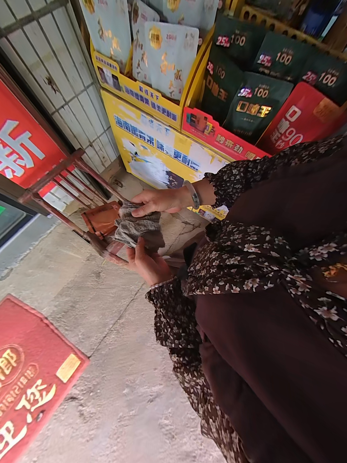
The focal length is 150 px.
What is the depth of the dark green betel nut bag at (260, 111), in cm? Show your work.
Endpoints: (270, 77), (243, 139)
True size ~ 22.7 cm
Apparent size = sqrt((270 - 243)**2 + (139 - 77)**2) = 68 px
Distance = focal length * true size / apparent size = 150 * 22.7 / 68 = 50.1 cm
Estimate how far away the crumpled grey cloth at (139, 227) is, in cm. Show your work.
Endpoints: (130, 202), (130, 247)
True size ~ 10.4 cm
Apparent size = 247 - 202 = 45 px
Distance = focal length * true size / apparent size = 150 * 10.4 / 45 = 34.7 cm
